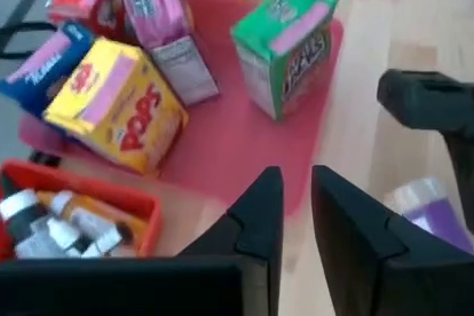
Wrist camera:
Q: 3.6 centimeters wide hole, the yellow box located at [116, 108] pass or not
Answer yes or no.
A: no
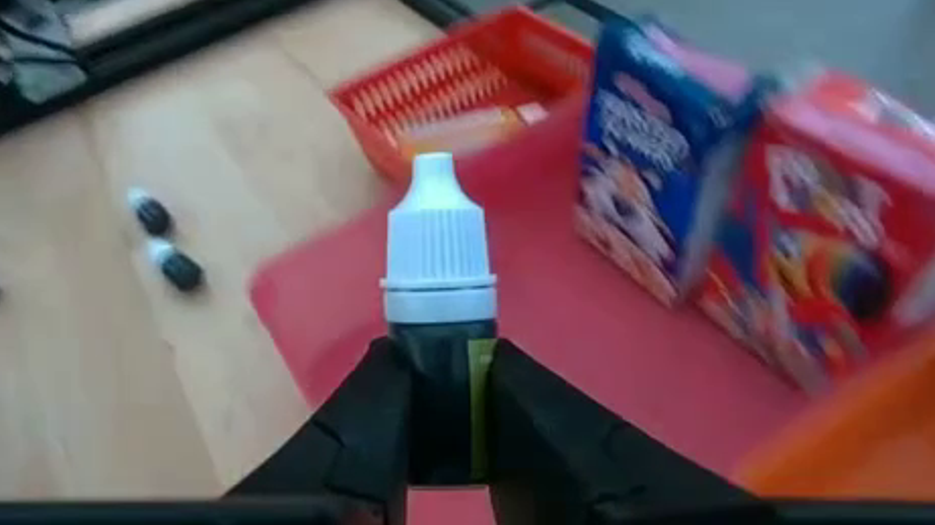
Q: 4 centimeters wide hole, the white cap located at [437, 282] pass or not
Answer yes or no.
A: yes
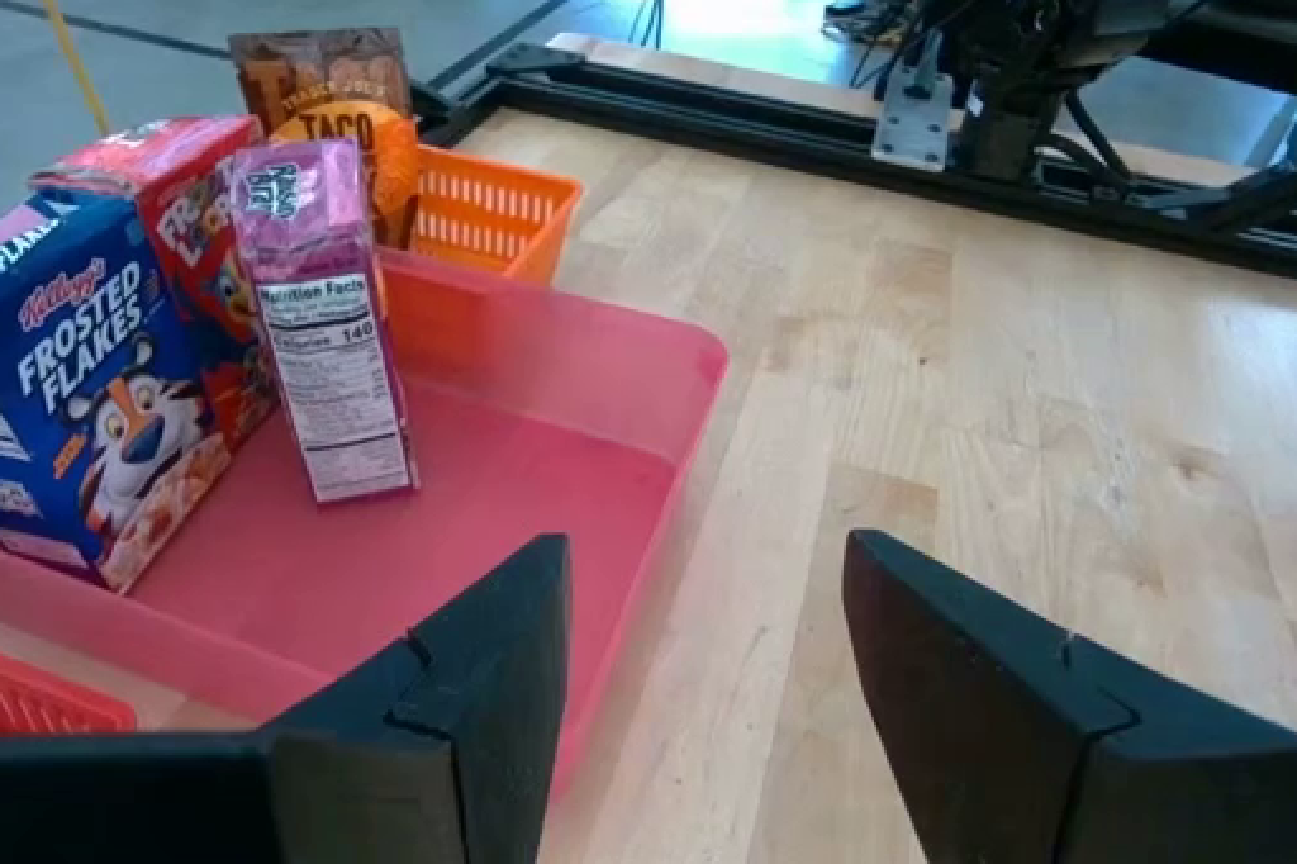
Q: 8 centimeters wide hole, the purple packet located at [297, 188] pass or not
Answer yes or no.
A: yes
